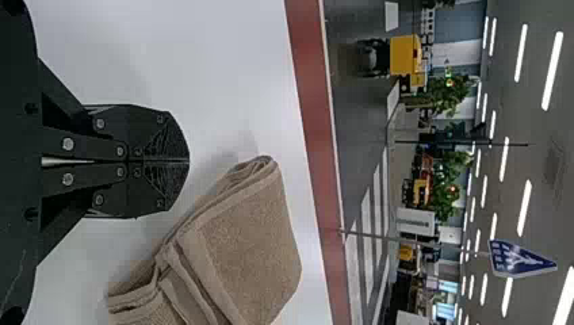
1. Depth reading at pixel (379, 81)?
A. 2.92 meters
B. 5.57 meters
B.
2. In terms of depth, which comes first from the camera: pixel (142, 96) or pixel (355, 132)?
A. pixel (355, 132)
B. pixel (142, 96)
B.
3. Pixel (121, 46) is how far from the camera?
A. 0.22 meters
B. 0.97 meters
C. 0.46 meters
D. 0.11 meters
A.
4. depth from camera for pixel (548, 290)
A. 10.26 meters
B. 6.74 meters
C. 4.42 meters
C.
5. If I'm looking through this camera, how far away is pixel (404, 156)?
A. 9.03 meters
B. 5.53 meters
A.
